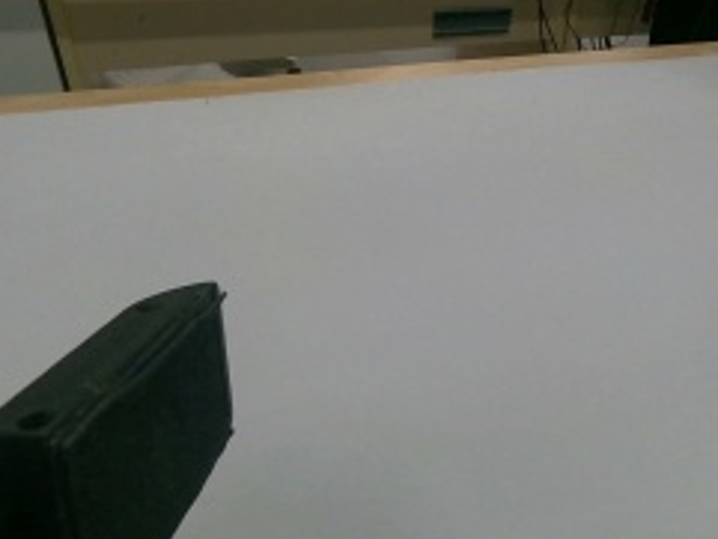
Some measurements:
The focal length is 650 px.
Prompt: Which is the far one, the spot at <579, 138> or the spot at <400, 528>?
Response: Of the spot at <579, 138> and the spot at <400, 528>, the camera is farther from the spot at <579, 138>.

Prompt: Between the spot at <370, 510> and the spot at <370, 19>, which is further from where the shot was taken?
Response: Comparing how far the spot at <370, 19> and the spot at <370, 510> are from the camera, the farther is the spot at <370, 19>.

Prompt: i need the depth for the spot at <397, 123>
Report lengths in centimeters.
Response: The spot at <397, 123> is at a depth of 39.0 cm.

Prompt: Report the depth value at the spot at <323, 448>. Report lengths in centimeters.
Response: The camera depth at the spot at <323, 448> is 18.6 cm.

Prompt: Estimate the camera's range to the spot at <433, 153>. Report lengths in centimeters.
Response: From the viewpoint of this photo, the spot at <433, 153> is 35.5 cm away.

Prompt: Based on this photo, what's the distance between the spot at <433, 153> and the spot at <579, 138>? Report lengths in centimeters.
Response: The distance from the spot at <433, 153> to the spot at <579, 138> is 9.3 cm.

